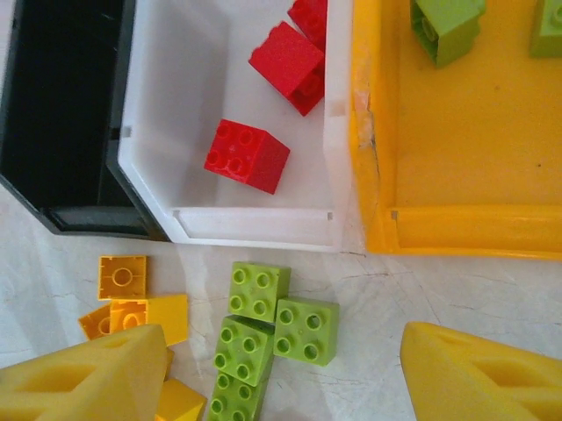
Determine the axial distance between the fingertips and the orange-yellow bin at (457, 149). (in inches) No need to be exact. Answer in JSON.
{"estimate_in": 4}
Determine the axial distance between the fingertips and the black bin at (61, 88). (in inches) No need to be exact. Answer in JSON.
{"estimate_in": 8}
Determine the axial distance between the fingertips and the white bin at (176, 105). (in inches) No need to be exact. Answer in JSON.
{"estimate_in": 6}
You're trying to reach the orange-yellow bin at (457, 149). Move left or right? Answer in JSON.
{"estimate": "right"}
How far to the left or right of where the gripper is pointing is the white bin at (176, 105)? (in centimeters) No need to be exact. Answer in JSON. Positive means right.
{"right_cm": -6}
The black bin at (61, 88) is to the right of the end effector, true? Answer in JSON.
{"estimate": false}
